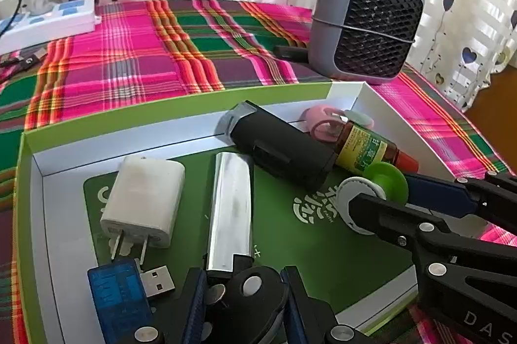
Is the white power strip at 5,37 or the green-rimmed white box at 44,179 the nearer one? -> The green-rimmed white box
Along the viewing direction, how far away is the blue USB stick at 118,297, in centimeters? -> ~10.6 cm
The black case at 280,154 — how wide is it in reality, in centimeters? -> ~3.0 cm
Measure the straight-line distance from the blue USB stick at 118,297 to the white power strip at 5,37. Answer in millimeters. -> ~328 mm
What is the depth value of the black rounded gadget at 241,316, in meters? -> ~0.100 m
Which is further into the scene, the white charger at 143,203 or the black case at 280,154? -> The black case
